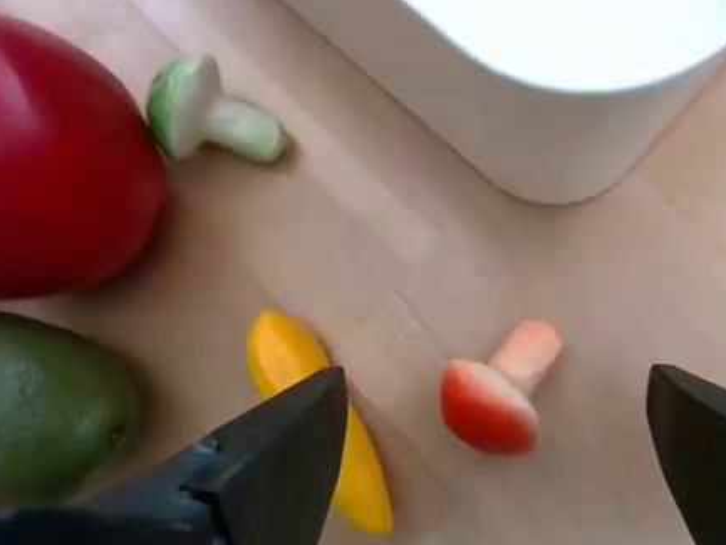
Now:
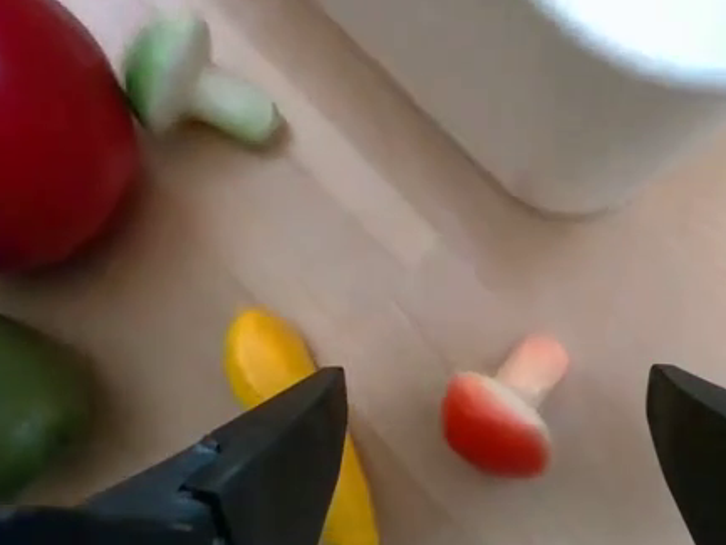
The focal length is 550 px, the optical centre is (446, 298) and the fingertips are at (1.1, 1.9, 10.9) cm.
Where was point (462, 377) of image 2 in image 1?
[456, 366]
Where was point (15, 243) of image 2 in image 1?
[67, 269]
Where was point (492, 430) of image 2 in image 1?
[483, 414]
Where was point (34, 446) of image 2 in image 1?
[93, 441]
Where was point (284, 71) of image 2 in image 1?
[288, 90]
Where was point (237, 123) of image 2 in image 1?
[248, 146]
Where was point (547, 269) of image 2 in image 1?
[539, 257]
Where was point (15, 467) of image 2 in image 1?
[80, 457]
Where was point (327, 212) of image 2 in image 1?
[334, 218]
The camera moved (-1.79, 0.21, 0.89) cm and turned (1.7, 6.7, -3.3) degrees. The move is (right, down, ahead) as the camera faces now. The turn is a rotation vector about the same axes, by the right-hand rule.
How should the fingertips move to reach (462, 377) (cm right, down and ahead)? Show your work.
Same point in image 1: (456, 366)
Lens distortion: small
With the camera's turn undone = (456, 366) rotated by (-1.7, -6.7, 3.3) degrees = (387, 382)
Parallax in x = 387 - 462 = -75 px
Pixels from centre = 387 - 446 = -59 px
Depth = (focal length * move right - pixels from centre * move ahead) / parallax = (550 * (-1.79) - (-59) * 0.89) / (-75) = (-984.5 - (-52.51)) / (-75) = -931.99 / (-75) = 12.4 cm
Right of the camera = (x - centre x) * depth / focal length = (462 - 446) * 12.4 / 550 = 0.4 cm
Down from the camera = (y - centre y) * depth / focal length = (377 - 298) * 12.4 / 550 = 1.8 cm
Offset = (right, down, depth) - fingertips = (0.4, 1.8, 12.4) - (1.1, 1.9, 10.9) = (-0.7, -0.1, 1.5) cm
Between the fingers? maybe
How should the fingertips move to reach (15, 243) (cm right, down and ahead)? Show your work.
Same point in image 1: (67, 269)
Lens distortion: small
With the camera's turn undone = (67, 269) rotated by (-1.7, -6.7, 3.3) degrees = (-34, 258)
Parallax in x = -34 - 15 = -49 px
Pixels from centre = -34 - 446 = -480 px
Depth = (focal length * move right - pixels from centre * move ahead) / parallax = (550 * (-1.79) - (-480) * 0.89) / (-49) = (-984.5 - (-427.2)) / (-49) = -557.3 / (-49) = 11.4 cm
Right of the camera ≈ -9.1 cm
Down from the camera ≈ -1.1 cm
Offset = (right, down, depth) - fingertips = (-9.1, -1.1, 11.4) - (1.1, 1.9, 10.9) = (-10.2, -3.0, 0.5) cm
Between the fingers? no
